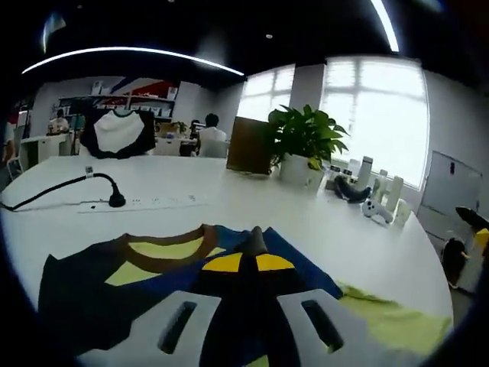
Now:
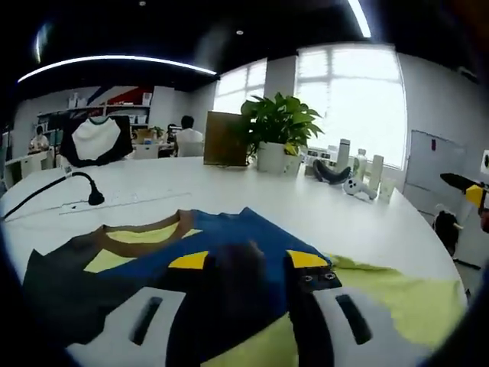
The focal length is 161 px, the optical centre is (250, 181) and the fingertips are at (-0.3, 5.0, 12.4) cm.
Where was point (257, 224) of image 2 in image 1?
[278, 246]
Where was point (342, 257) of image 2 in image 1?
[353, 287]
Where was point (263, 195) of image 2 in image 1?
[284, 210]
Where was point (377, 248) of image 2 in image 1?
[385, 279]
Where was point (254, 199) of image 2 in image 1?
[275, 214]
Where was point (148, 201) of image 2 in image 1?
[170, 208]
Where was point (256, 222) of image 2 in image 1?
[277, 244]
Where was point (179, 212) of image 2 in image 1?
[204, 227]
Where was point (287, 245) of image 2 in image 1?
[305, 271]
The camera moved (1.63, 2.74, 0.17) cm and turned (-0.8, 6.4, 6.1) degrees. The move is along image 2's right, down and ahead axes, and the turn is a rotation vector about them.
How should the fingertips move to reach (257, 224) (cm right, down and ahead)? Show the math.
Match in image 1: (278, 246)
Lens distortion: too large to triangulate
Depth ≈ 21.8 cm
Right of the camera ≈ 1.0 cm
Down from the camera ≈ 6.0 cm
From the fingertips = (right, down, depth) − fingertips = (1.0, 6.0, 21.8) − (-0.3, 5.0, 12.4) = (1.3, 1.0, 9.4) cm
Would closing now pinch that exact spot? no
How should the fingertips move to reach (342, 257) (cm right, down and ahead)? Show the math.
Match in image 1: (353, 287)
Lens distortion: too large to triangulate
Depth ≈ 14.6 cm
Right of the camera ≈ 10.5 cm
Down from the camera ≈ 8.6 cm
From the fingertips = (right, down, depth) − fingertips = (10.5, 8.6, 14.6) − (-0.3, 5.0, 12.4) = (10.8, 3.6, 2.2) cm
Would closing now pinch that exact spot? no
